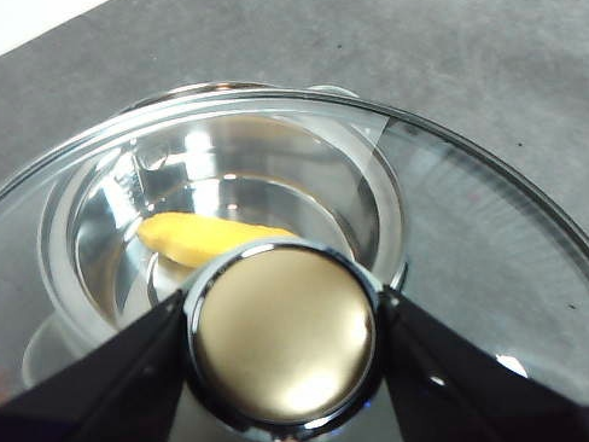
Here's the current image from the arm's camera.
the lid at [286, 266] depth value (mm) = 120
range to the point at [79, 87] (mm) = 614
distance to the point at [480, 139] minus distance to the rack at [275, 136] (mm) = No rack visible.
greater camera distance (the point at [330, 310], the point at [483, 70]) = point at [483, 70]
